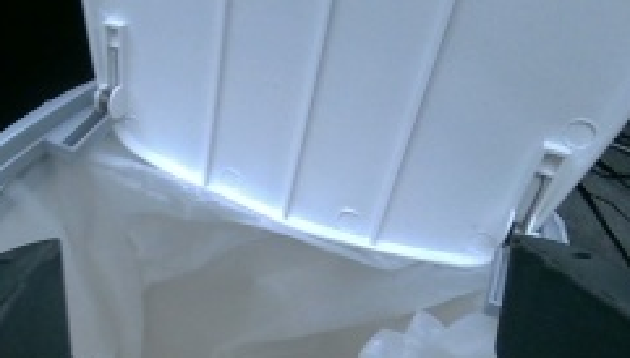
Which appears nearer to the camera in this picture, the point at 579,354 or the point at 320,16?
the point at 579,354

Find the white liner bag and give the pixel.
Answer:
(205, 307)

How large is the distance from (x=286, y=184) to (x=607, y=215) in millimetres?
1609

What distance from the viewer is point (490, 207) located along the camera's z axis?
188mm

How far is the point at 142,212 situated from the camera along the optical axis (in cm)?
22.5

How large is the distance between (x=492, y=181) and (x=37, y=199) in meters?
0.155

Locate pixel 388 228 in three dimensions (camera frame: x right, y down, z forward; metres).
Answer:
(0.025, 0.017, 0.201)

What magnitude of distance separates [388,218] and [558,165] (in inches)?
2.11

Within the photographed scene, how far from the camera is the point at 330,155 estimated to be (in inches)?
7.65

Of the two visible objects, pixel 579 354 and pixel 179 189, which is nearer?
pixel 579 354

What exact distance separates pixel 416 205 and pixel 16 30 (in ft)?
3.971

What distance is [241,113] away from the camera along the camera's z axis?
0.643 ft

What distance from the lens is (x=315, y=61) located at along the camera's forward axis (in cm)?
18.0

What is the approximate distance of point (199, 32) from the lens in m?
0.186

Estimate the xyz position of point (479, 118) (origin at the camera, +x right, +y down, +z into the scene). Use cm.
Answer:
(4.7, -1.7, 17.5)

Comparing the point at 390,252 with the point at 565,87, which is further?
the point at 390,252

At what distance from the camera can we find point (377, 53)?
0.572 ft

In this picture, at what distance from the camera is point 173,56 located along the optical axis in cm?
19.2
